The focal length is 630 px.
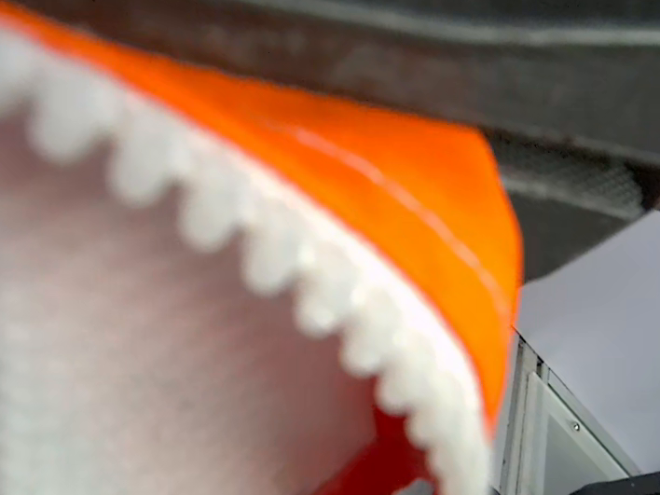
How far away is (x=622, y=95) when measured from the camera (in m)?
0.053

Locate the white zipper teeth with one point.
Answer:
(208, 205)

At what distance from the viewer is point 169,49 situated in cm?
4.1

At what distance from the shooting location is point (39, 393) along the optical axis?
0.141 feet

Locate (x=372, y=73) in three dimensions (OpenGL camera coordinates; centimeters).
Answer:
(0.3, 1.1, -4.5)

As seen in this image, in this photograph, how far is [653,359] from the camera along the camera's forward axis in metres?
0.618

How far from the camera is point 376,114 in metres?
0.048

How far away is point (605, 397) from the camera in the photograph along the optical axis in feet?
2.149

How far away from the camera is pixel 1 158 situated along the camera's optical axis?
0.129 ft

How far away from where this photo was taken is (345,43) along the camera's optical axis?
1.70 inches

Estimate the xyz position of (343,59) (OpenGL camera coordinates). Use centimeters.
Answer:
(0.1, 1.2, -4.4)
